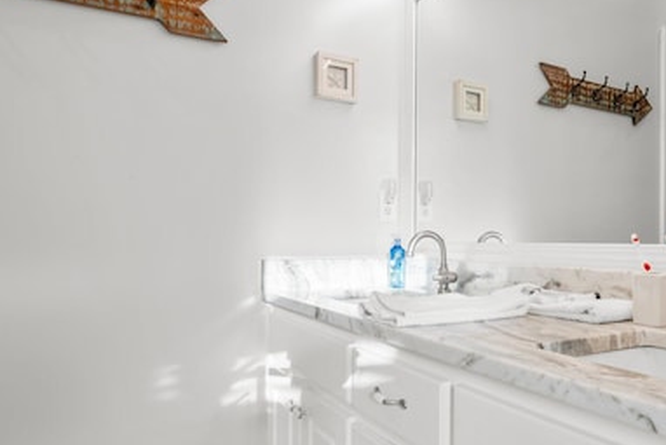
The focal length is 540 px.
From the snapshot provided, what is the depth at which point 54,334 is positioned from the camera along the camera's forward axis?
1.60 metres

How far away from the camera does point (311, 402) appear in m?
1.41

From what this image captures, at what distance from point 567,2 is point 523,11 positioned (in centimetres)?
19

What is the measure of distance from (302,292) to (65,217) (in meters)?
0.71

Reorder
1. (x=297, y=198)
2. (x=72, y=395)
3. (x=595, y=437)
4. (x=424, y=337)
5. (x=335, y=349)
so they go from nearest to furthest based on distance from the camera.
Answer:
(x=595, y=437) < (x=424, y=337) < (x=335, y=349) < (x=72, y=395) < (x=297, y=198)

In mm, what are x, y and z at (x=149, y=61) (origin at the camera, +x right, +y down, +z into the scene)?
(-537, -475, 1730)

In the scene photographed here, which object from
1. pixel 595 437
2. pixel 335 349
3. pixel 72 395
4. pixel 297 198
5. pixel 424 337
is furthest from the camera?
pixel 297 198

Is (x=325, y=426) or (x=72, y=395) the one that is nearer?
(x=325, y=426)

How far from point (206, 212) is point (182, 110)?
317 millimetres

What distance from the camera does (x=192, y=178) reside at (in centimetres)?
176

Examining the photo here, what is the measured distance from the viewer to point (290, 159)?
1.89m

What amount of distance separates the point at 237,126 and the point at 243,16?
0.36 metres

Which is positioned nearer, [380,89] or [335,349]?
[335,349]

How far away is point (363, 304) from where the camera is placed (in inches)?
49.3

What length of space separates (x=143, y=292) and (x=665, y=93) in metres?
1.53

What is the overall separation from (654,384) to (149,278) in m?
1.45

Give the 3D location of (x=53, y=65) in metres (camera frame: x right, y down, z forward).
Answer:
(-0.75, -0.43, 1.62)

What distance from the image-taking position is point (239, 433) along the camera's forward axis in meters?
1.79

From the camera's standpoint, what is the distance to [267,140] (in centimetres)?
187

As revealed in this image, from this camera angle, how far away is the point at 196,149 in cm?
177

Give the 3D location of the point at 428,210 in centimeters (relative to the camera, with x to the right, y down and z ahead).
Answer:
(36, -4, 201)

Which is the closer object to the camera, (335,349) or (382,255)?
(335,349)

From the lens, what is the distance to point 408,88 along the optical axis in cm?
207
